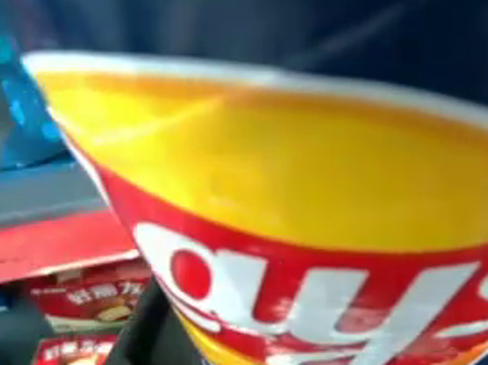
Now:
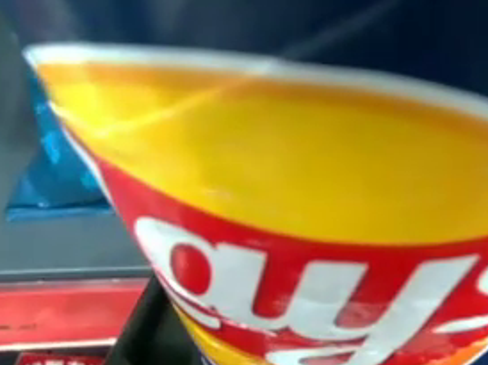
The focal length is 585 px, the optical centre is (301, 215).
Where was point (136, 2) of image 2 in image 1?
on the gripper
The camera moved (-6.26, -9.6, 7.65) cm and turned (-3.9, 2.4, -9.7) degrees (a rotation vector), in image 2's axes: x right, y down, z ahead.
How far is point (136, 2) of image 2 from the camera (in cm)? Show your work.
Match in image 1: it moves with the camera, so can't triangulate
Depth ≈ 3.6 cm
